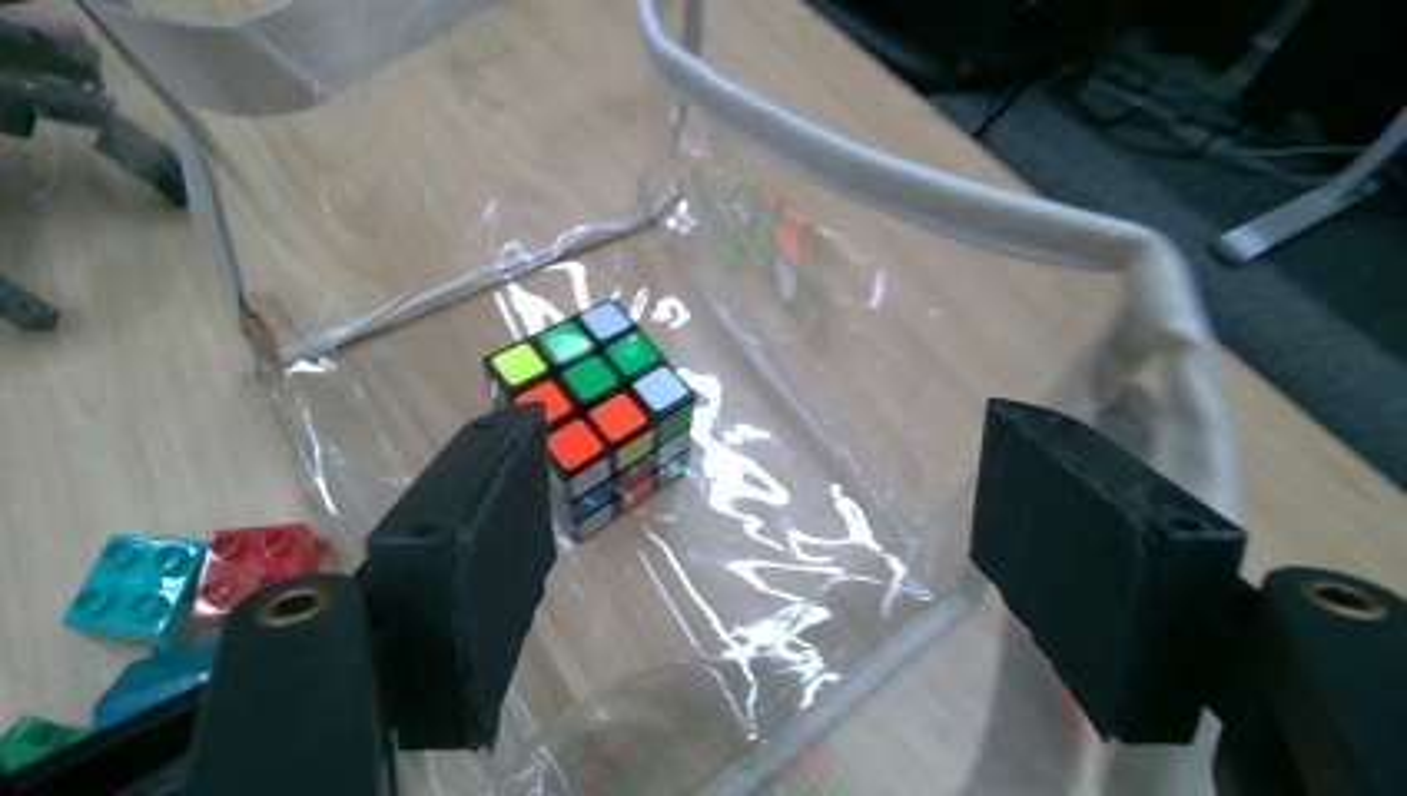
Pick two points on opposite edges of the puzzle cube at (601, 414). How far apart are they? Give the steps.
True size ~ 7.3 cm
Endpoints: (552, 325), (645, 493)
Apparent size = sqrt((645 - 552)**2 + (493 - 325)**2) = 192 px
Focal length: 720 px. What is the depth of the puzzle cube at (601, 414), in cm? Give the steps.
Distance = focal length * true size / apparent size = 720 * 7.3 / 192 = 27.4 cm
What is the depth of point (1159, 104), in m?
1.62
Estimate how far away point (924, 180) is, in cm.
11.2
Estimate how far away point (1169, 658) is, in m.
0.07
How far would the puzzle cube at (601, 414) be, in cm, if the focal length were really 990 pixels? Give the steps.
Distance = focal length * true size / apparent size = 990 * 7.3 / 192 = 37.6 cm
